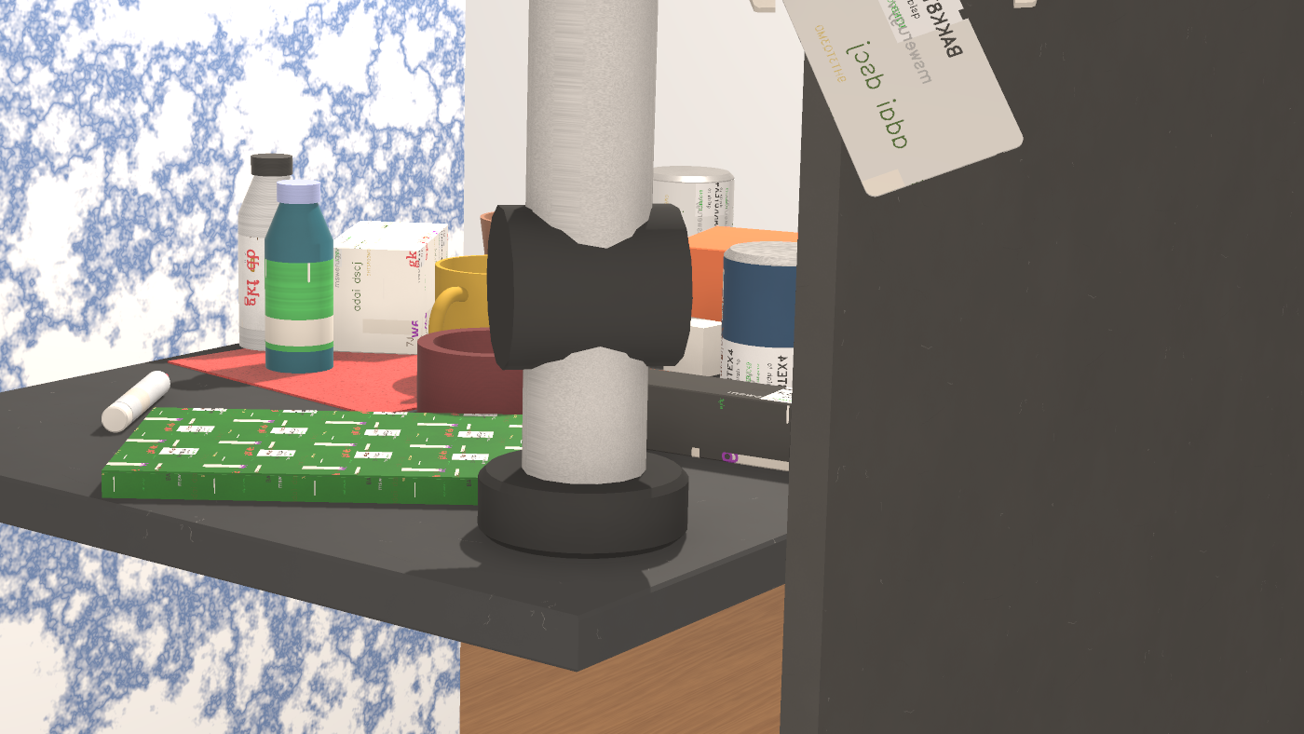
Depth ordering question: the point at [708, 392] in front of the box at [385, 285] relative to the camera? Format: JSON
=> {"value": true}
Camera-to-book at [309, 455] range? Use m. Format: JSON
=> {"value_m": 1.41}
Find the real distance, not the image one, between the point at [146, 215] and the book at [309, 455]. Use m. Format: JSON
=> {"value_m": 0.78}
Find the depth of the bottle at [299, 282]. Use m. Format: JSON
=> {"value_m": 1.68}
Does the marker at [135, 401] lie beyond 0.8 m of the camera? Format: JSON
=> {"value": true}
What distance separates the bottle at [299, 282] from the marker at [135, 401]? Use m. Format: JSON
=> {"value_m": 0.18}
hey which is further back, the point at [378, 418] or the point at [146, 215]
Format: JSON
=> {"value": "point at [146, 215]"}
How far away does the point at [1170, 645] sit from the point where this was shot? Use m. Format: JSON
=> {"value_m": 1.43}
